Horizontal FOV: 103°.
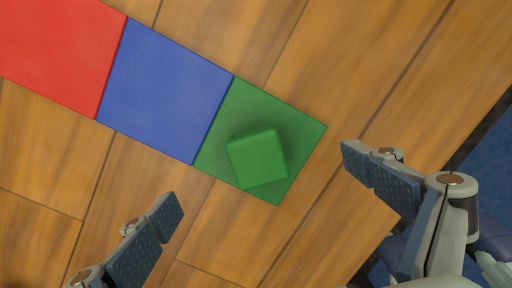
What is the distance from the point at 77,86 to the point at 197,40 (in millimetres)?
152

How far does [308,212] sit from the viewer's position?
0.294 meters

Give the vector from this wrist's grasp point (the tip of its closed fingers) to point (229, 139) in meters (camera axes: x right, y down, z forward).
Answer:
(-0.031, -0.035, 0.060)

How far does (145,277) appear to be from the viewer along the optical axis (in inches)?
4.59

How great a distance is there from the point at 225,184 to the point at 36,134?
0.250 m

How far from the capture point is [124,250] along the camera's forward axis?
0.356 feet

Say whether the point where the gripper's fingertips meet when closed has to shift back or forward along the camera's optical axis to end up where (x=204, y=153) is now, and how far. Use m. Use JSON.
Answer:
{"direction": "forward", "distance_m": 0.096}

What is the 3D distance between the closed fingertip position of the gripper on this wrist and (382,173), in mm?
89

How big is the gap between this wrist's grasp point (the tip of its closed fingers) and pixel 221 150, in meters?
0.108

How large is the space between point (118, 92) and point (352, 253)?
1.282 ft

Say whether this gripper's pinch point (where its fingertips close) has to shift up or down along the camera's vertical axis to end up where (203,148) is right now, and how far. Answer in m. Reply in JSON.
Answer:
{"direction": "up", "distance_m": 0.024}

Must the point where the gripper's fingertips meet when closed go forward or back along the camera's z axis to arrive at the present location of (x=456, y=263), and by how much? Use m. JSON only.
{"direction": "back", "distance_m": 0.107}

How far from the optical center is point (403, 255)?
0.199 feet

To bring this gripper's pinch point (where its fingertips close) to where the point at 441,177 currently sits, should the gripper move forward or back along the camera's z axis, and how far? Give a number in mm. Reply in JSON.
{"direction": "back", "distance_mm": 83}

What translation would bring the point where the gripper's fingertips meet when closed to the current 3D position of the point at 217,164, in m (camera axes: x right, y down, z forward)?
(-0.052, -0.003, 0.100)

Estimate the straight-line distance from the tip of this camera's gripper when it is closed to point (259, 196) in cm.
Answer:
12.0

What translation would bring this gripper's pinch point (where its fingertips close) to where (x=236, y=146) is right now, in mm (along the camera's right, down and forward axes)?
(-22, -27, 47)

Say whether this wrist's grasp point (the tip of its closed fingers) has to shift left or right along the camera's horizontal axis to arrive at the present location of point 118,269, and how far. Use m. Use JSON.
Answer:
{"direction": "left", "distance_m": 0.070}

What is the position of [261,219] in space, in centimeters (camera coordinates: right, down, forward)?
(0.8, 10.9, 29.7)

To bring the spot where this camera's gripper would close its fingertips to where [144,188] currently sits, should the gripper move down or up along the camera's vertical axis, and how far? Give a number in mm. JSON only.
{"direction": "down", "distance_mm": 32}
